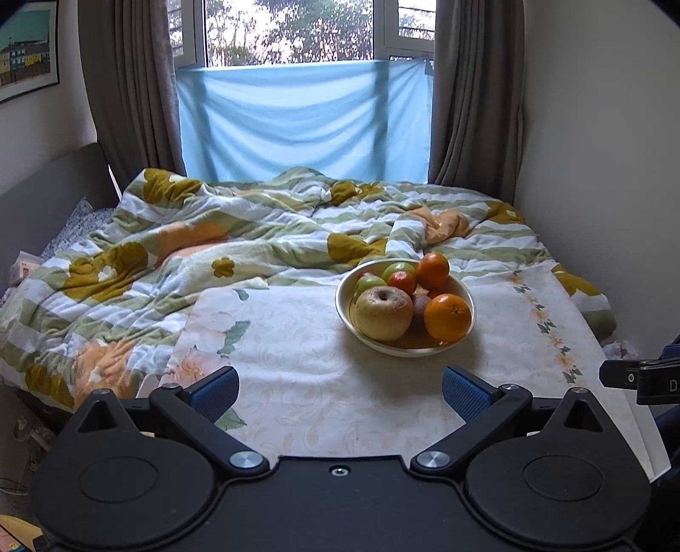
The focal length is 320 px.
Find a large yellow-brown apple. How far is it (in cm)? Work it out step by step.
Location: (383, 313)
Edge pixels: (355, 313), (412, 313)
Apparent span = 412 - 355 = 57 px
Physical span: about 6.7 cm
Distance = focal length * physical span / apparent span = 320 * 6.7 / 57 = 37.6 cm
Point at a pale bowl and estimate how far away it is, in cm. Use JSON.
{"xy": [405, 346], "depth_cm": 39.3}
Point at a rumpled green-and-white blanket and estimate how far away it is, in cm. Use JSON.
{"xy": [212, 254], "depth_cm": 83.5}
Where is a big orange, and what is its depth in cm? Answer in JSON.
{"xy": [448, 317], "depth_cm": 34.7}
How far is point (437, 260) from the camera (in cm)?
44.1
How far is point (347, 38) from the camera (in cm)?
114.9
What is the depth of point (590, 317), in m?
0.57
